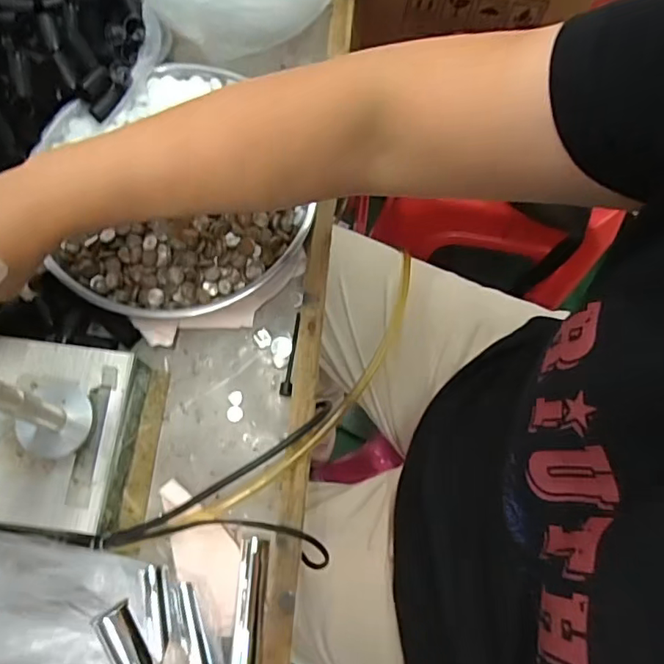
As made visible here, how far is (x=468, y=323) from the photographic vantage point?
1.713 feet

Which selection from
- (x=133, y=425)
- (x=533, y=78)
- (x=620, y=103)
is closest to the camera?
(x=620, y=103)

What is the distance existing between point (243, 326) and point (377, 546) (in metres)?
0.221

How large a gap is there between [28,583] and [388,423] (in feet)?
1.134

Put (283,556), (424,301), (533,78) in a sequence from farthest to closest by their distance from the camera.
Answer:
1. (424,301)
2. (283,556)
3. (533,78)

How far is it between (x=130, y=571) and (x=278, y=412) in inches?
6.00

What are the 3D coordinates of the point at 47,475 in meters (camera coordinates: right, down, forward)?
(-0.187, 0.095, 0.335)

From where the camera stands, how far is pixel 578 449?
0.253 metres

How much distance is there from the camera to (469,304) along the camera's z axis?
0.547 meters

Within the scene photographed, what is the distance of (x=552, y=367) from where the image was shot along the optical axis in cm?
27.3

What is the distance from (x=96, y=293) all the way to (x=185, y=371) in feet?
0.291

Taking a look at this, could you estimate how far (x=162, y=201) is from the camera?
1.046 ft

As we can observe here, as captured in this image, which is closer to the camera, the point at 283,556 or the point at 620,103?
the point at 620,103

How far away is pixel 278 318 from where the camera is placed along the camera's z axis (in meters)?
0.439

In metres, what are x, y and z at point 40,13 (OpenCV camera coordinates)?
(-0.235, -0.255, 0.425)

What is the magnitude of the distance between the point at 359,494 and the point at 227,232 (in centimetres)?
27.8

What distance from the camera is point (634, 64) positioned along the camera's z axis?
8.85 inches

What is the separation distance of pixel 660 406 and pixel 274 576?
0.820 ft

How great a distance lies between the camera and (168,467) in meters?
0.388

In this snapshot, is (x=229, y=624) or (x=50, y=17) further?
(x=50, y=17)

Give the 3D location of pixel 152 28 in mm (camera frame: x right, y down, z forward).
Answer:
(-149, -249, 441)

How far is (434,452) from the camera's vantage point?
1.243ft

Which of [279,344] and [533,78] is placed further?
[279,344]
